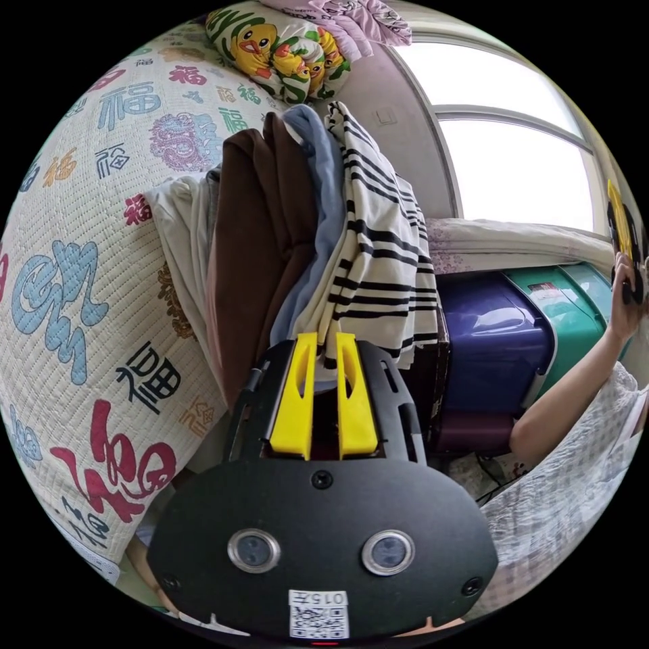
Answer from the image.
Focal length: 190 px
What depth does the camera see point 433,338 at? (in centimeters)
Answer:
Looks like 30 cm.
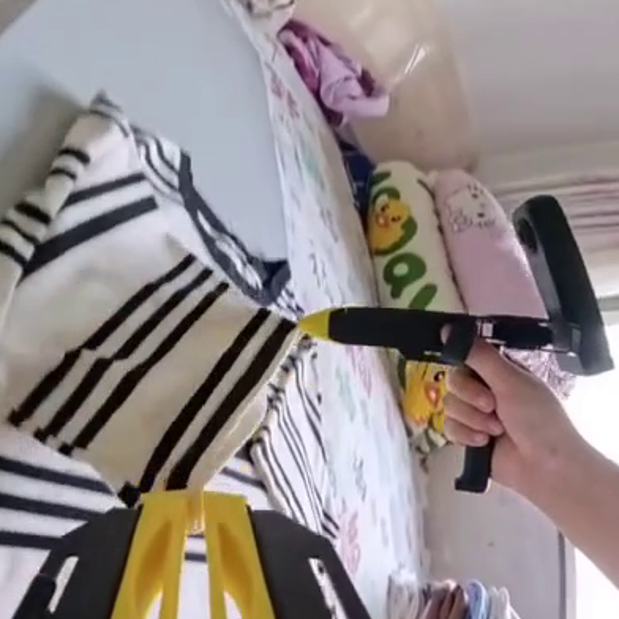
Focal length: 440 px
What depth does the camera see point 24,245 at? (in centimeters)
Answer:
Looks like 16 cm.
